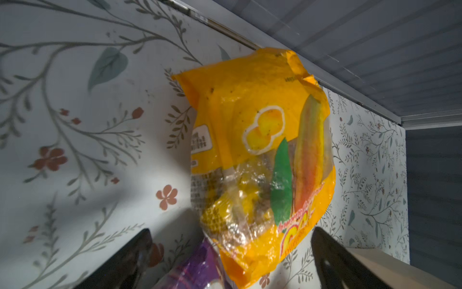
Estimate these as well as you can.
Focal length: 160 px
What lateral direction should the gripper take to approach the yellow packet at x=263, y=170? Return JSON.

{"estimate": "right"}

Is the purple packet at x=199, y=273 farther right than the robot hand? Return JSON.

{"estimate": false}

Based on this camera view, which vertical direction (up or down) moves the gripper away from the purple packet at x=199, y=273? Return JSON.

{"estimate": "up"}

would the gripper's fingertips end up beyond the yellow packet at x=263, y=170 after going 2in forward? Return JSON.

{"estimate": true}

